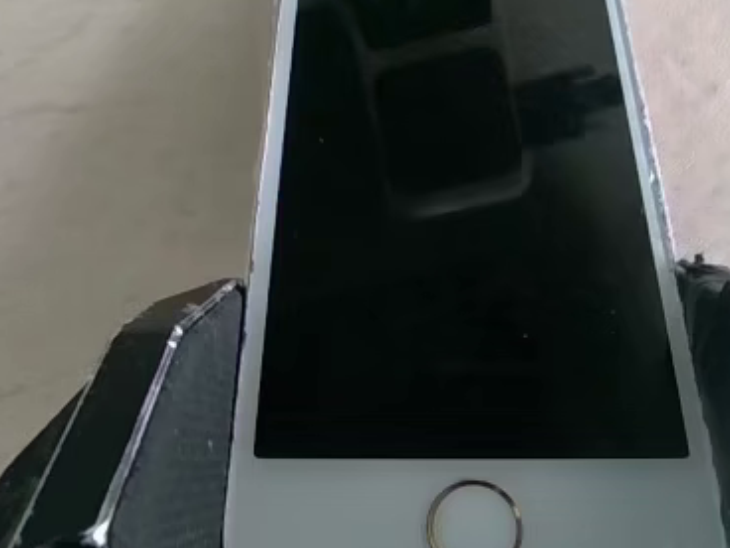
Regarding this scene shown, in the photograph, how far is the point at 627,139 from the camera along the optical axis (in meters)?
0.107

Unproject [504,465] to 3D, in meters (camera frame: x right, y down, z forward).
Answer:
(0.016, 0.021, 0.088)

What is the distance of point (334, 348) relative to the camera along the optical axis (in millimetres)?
96

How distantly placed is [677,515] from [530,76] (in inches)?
2.45

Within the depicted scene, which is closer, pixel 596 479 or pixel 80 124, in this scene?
pixel 596 479

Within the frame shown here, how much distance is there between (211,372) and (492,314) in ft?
0.113

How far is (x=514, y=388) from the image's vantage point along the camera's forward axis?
9.2 cm

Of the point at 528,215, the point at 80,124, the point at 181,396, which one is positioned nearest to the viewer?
the point at 181,396

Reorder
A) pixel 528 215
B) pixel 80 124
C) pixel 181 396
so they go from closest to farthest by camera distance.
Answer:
pixel 181 396 < pixel 528 215 < pixel 80 124

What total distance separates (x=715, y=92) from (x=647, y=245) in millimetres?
54

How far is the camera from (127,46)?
0.444 feet

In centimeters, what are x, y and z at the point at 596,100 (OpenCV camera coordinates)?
(3.3, -2.5, 11.0)

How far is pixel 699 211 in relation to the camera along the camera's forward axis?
129 millimetres

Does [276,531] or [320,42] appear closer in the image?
[276,531]

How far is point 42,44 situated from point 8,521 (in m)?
0.100

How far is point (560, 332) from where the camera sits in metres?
0.095

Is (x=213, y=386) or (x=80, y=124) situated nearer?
(x=213, y=386)

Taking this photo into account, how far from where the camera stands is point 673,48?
0.458ft

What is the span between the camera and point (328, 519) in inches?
3.42

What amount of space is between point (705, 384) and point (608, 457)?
0.015 metres

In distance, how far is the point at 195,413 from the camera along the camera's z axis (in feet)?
0.260

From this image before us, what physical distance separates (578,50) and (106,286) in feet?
0.263

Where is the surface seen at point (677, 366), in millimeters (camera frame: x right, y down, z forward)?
(37, 11, 92)
